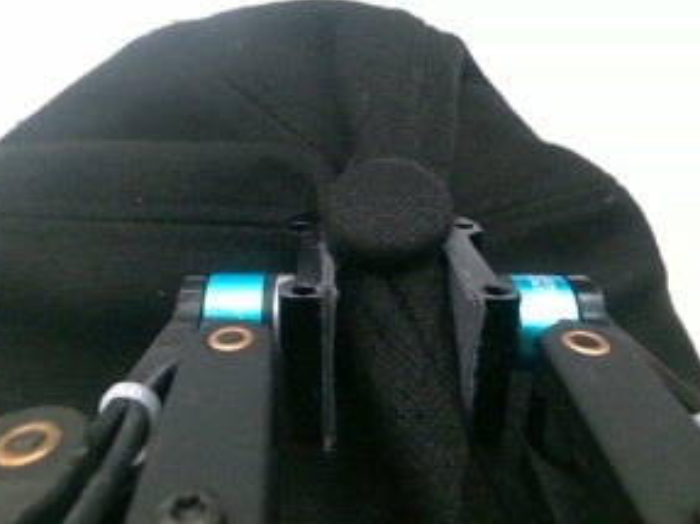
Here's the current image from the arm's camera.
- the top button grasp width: 0.023 m
